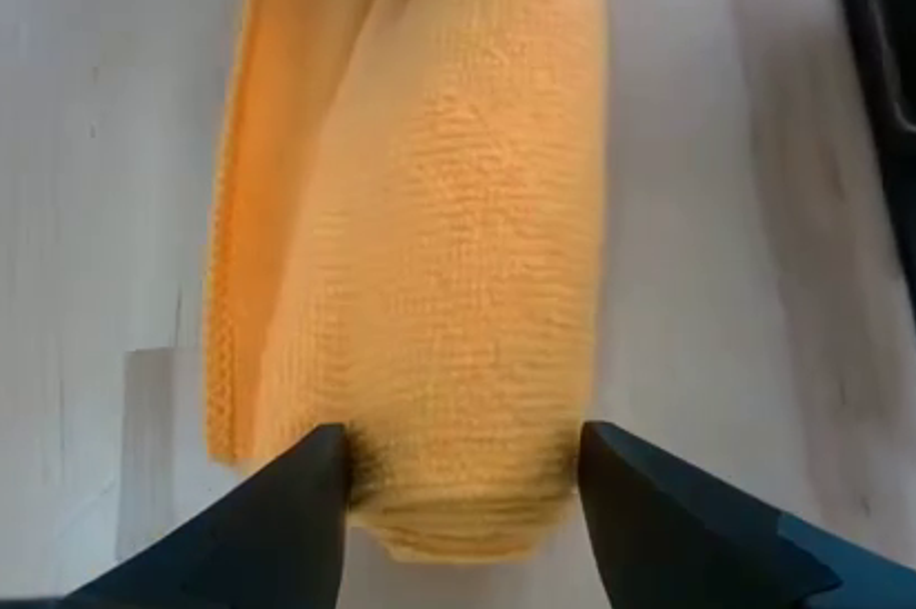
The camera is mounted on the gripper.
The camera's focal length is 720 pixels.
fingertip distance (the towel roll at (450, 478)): 1.4 cm
